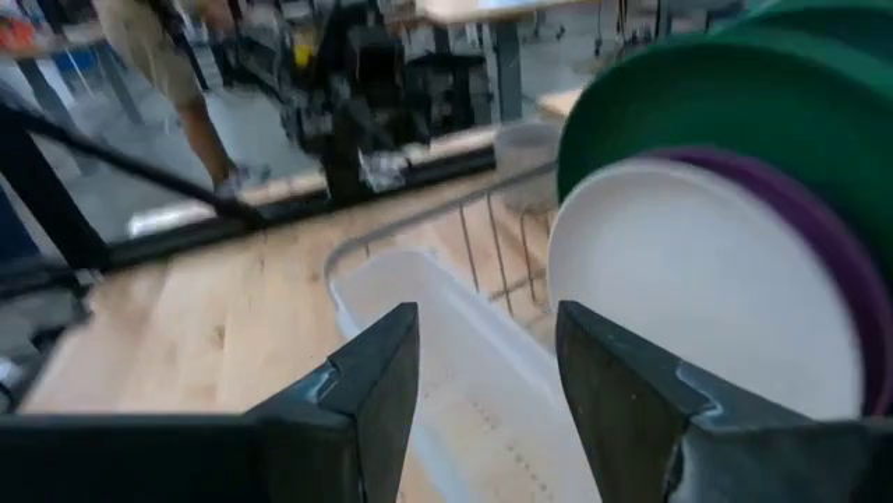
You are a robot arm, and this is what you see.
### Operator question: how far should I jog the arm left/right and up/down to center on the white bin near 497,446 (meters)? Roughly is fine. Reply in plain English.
To face the white bin near 497,446 head-on, the hand should translate 0.03 metres right and 0.19 metres down.

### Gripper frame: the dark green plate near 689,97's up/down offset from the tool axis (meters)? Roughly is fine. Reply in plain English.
Relative to where the jaws point in the wrist view, the dark green plate near 689,97 is 0.05 metres up.

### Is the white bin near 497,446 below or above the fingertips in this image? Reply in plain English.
The white bin near 497,446 appears below the fingertips in the image.

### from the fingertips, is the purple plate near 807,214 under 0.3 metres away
Yes.

